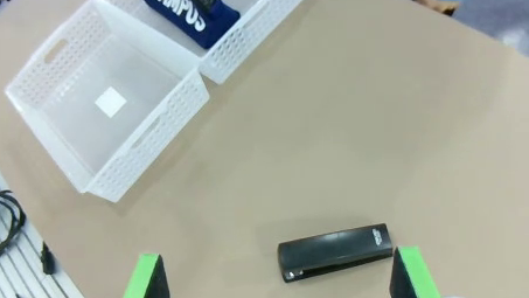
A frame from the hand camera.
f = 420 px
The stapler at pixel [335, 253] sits 40.2 centimetres from the camera.
